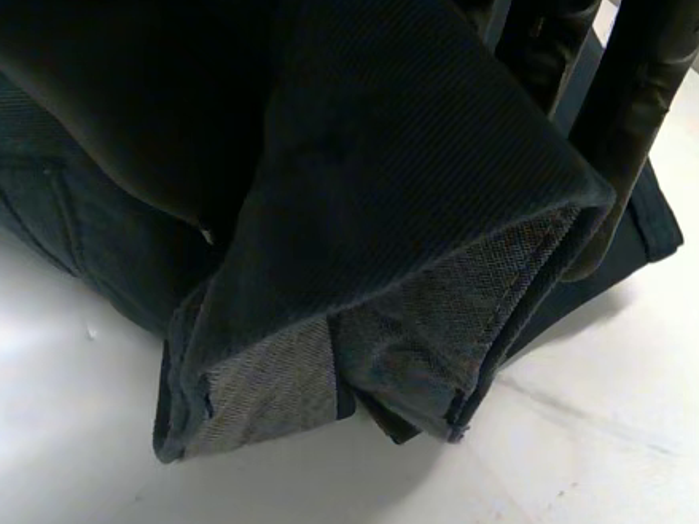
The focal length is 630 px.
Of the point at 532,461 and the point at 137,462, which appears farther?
the point at 532,461

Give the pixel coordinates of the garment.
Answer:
[347,171]

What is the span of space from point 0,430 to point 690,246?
32.4 cm

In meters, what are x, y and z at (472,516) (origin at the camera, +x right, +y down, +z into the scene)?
(0.034, 0.071, 0.172)

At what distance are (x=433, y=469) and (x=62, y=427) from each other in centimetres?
9.8

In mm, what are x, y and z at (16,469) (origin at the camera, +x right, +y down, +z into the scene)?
(-73, 45, 140)

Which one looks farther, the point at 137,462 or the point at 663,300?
the point at 663,300

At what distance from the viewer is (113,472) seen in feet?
0.479

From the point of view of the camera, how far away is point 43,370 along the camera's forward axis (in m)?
0.155

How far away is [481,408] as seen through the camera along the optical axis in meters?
0.199

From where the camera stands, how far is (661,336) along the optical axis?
26.2 cm

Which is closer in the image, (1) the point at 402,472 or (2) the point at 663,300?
(1) the point at 402,472

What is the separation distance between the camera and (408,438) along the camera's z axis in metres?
0.178

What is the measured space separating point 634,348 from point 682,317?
48 mm

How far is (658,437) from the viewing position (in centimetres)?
22.2

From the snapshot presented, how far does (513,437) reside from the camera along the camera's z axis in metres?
0.196

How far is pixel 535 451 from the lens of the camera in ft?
0.643
